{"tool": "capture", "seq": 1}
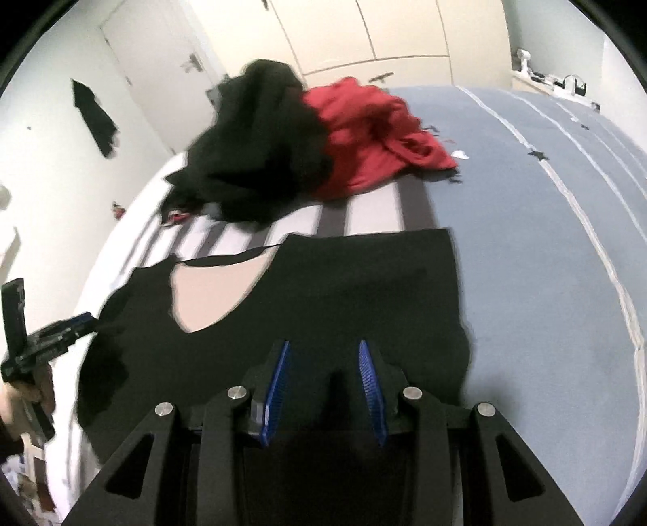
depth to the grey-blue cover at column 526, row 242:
7.7 in
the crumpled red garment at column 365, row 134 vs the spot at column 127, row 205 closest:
The crumpled red garment at column 365, row 134
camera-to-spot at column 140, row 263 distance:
16.1 in
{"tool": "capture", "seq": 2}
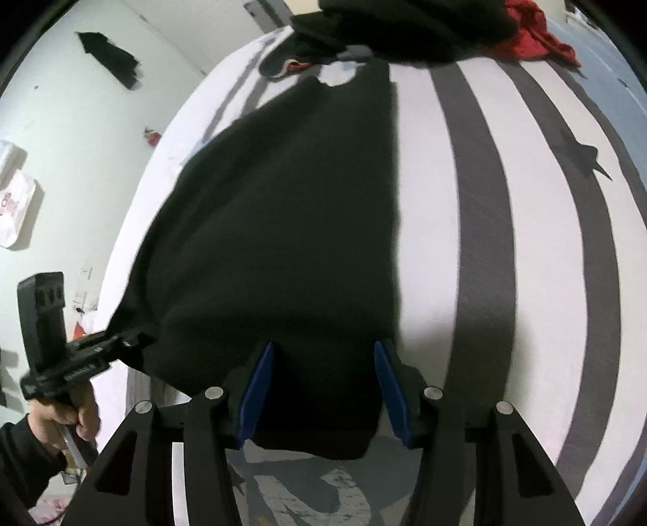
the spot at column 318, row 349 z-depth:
5.4 in
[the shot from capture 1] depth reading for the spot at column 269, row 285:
10.0 in
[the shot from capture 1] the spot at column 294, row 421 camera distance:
6.4 in
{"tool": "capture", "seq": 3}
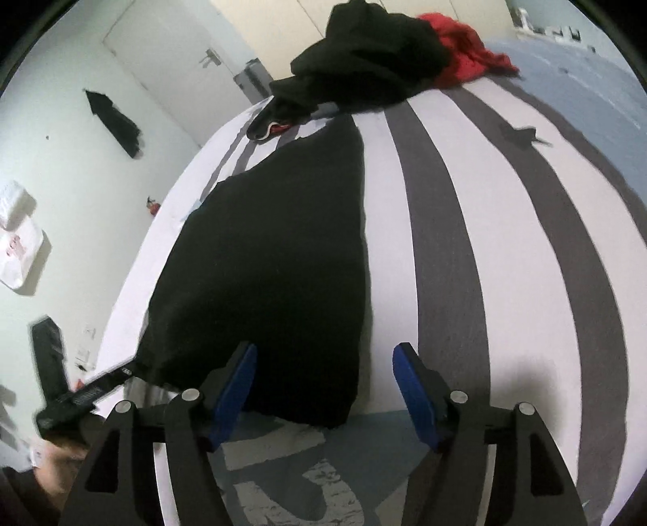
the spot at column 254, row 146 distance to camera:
18.4 in
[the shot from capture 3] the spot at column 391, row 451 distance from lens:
4.1 in
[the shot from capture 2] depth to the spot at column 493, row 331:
4.8 in
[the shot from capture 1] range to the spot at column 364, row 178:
12.0 in
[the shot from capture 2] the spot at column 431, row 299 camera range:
5.7 in
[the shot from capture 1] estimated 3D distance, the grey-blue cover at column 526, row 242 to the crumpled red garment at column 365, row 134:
9.3 in
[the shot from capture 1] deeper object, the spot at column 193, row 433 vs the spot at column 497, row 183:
The spot at column 497, row 183
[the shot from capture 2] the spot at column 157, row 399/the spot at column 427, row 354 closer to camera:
The spot at column 427, row 354
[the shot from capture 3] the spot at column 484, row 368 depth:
4.2 in
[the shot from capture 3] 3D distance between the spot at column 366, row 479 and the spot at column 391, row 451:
0.9 in
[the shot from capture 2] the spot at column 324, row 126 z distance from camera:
7.6 in
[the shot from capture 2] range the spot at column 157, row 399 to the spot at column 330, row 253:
11.0 in
